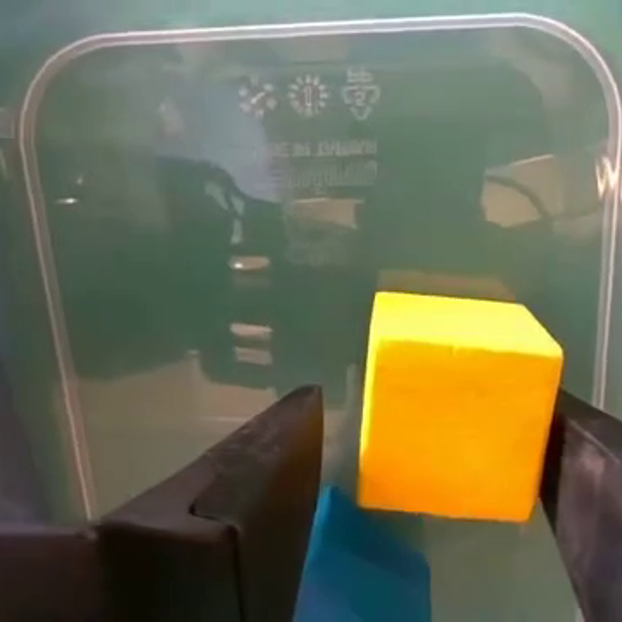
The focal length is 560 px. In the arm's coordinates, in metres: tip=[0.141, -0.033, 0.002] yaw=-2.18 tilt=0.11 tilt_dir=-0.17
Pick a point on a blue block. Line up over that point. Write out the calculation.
Blue block: pixel (367, 572)
Where the gripper would land: (432, 413)
Offset right in the picture ≈ -0.013 m
Offset up in the picture ≈ -0.034 m
Picture right, in the arm's axes = (cos(yaw), sin(yaw)) = (cos(-2.18), sin(-2.18)) = (-0.572, -0.820)
Picture up, in the arm's axes = (-sin(yaw), cos(yaw)) = (0.820, -0.572)
Move = offset right * picture right + offset up * picture up = -0.013 * (-0.572, -0.820) + (-0.034) * (0.820, -0.572) = (-0.020, 0.030) m
New position = tip + move = (0.141, -0.033) + (-0.020, 0.030) = (0.121, -0.003) m
Length of the move = sqrt((-0.020)^2 + 0.030^2) = 0.036 m
Lined up already (within 0.02 m)? 0.036 >= 0.02, so no
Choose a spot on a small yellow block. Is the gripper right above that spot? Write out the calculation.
Small yellow block: pixel (463, 368)
Where the gripper would land: (432, 413)
Offset right in the picture ≈ 0.004 m
Offset up in the picture ≈ 0.015 m
Picture right, in the arm's axes = (cos(yaw), sin(yaw)) = (cos(-2.18), sin(-2.18)) = (-0.572, -0.820)
Picture up, in the arm's axes = (-sin(yaw), cos(yaw)) = (0.820, -0.572)
Move = offset right * picture right + offset up * picture up = 0.004 * (-0.572, -0.820) + 0.015 * (0.820, -0.572) = (0.010, -0.012) m
New position = tip + move = (0.141, -0.033) + (0.010, -0.012) = (0.151, -0.045) m
Length of the move = sqrt(0.010^2 + (-0.012)^2) = 0.016 m
Lined up (within 0.02 m)? 0.016 < 0.02, so yes
